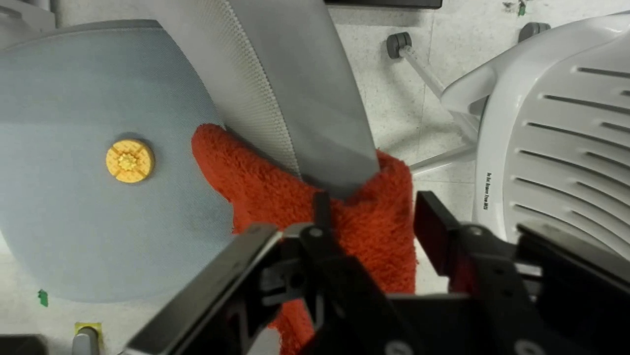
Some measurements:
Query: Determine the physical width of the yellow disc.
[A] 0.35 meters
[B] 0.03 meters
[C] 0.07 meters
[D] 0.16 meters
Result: C
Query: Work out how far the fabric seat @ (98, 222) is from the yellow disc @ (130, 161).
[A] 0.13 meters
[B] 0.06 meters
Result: A
